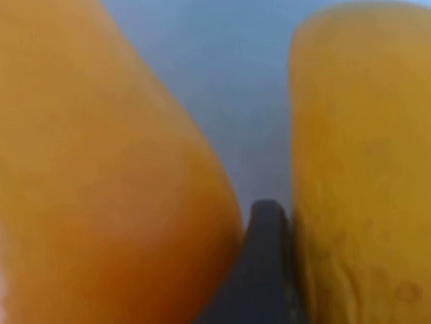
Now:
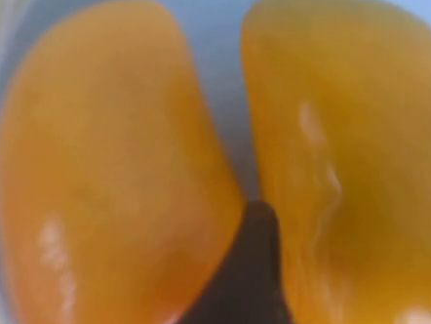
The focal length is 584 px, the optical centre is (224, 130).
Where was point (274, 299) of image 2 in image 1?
on the gripper
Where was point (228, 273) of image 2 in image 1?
on the gripper
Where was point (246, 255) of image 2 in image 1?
on the gripper
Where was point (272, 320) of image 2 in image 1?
on the gripper
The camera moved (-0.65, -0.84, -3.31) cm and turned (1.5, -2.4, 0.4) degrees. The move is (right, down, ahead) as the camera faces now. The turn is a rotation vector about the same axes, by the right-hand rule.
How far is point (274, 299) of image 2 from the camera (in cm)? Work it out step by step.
Same point in image 1: it moves with the camera, so can't triangulate
Depth by eye ≈ 8.8 cm
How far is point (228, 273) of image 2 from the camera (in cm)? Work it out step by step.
Same point in image 1: it moves with the camera, so can't triangulate
Depth by eye ≈ 9.1 cm
